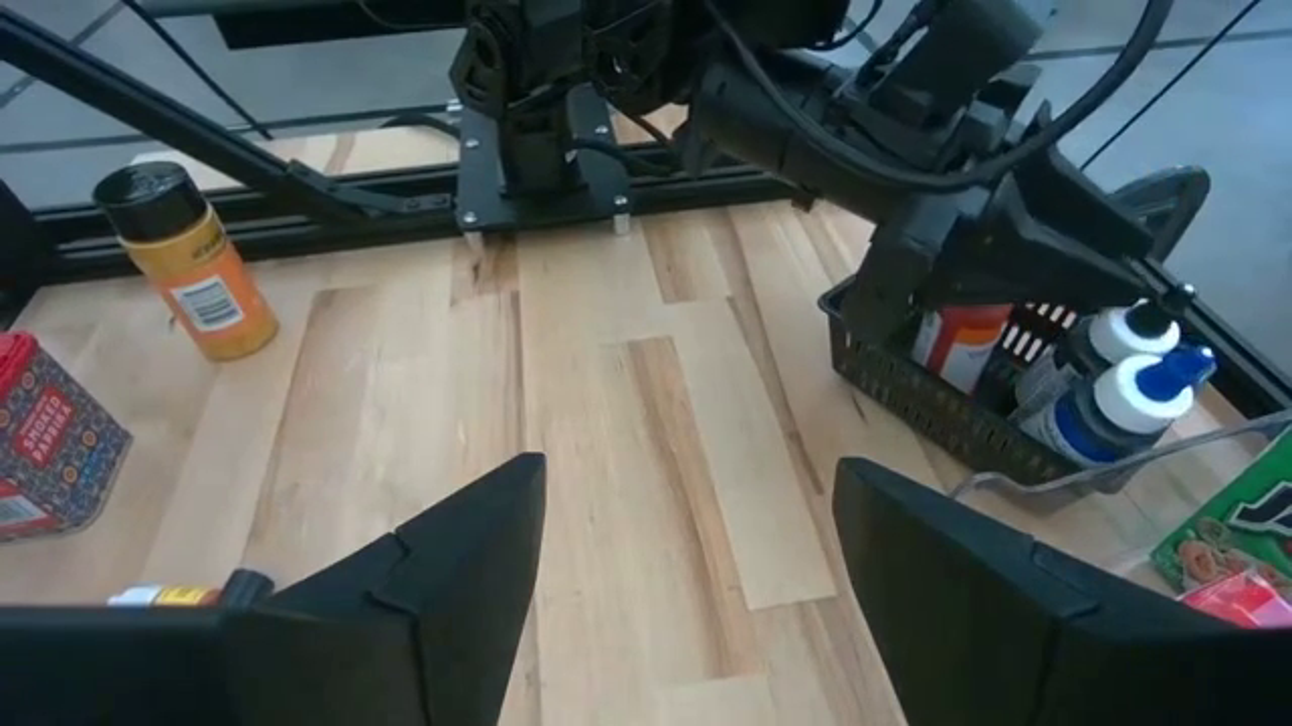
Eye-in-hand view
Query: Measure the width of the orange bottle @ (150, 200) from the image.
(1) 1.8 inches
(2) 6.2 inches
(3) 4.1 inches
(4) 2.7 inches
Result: (1)
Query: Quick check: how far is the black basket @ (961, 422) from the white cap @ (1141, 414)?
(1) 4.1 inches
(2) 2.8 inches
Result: (2)
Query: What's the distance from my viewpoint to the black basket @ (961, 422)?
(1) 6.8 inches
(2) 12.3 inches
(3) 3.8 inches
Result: (2)
